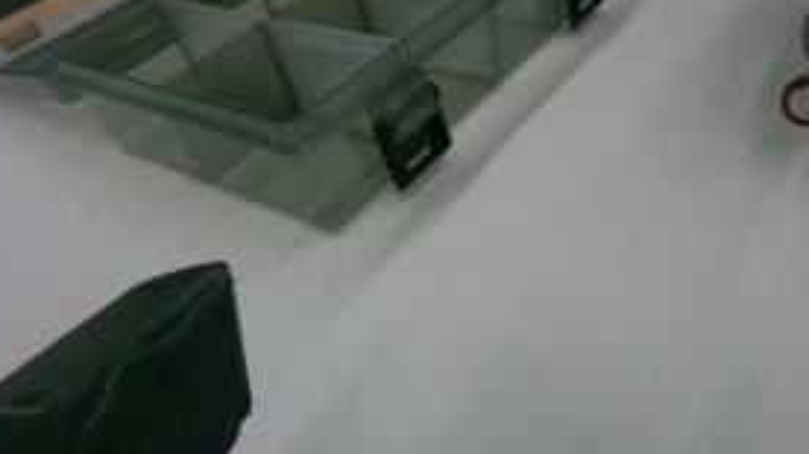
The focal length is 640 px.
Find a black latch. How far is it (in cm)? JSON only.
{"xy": [408, 115], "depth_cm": 19.7}
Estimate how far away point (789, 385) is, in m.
0.148
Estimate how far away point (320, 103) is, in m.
0.177
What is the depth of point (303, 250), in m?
0.204
